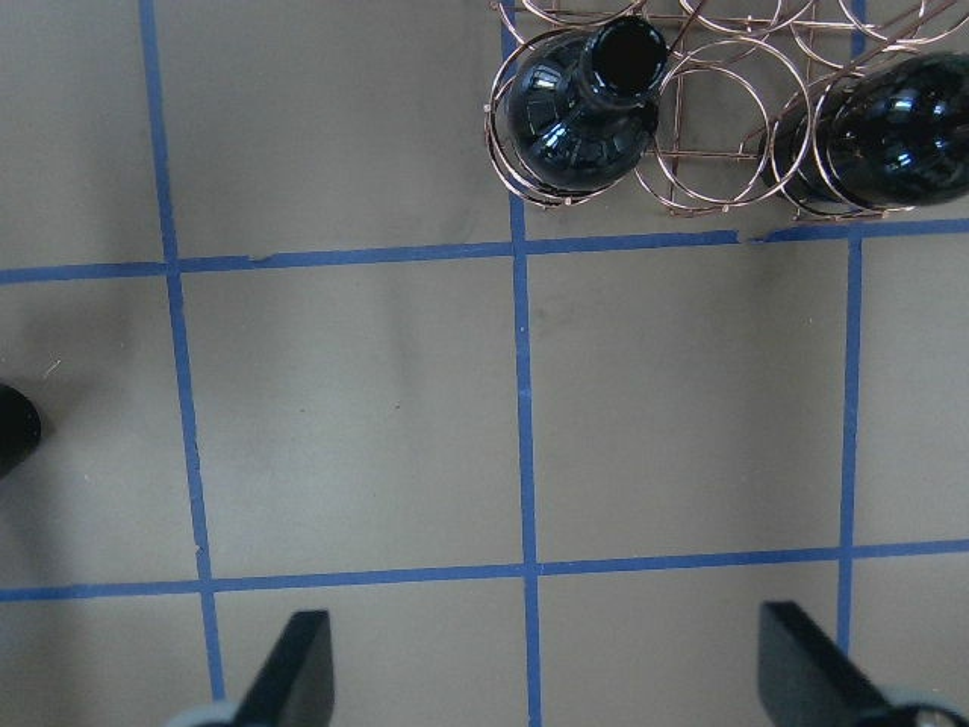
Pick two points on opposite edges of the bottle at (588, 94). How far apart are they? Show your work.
Actual span ~ 7.0 cm
Opposite edges: (572, 30), (612, 182)
Apparent span = sqrt((612 - 572)**2 + (182 - 30)**2) = 157 px
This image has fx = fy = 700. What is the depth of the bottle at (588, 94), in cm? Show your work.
Depth = focal length * actual span / apparent span = 700 * 7.0 / 157 = 31.2 cm
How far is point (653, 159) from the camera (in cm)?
48.1
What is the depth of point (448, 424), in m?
0.509
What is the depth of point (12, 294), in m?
0.492
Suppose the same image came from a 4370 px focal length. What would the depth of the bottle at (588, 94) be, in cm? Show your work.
Depth = focal length * actual span / apparent span = 4370 * 7.0 / 157 = 194.8 cm
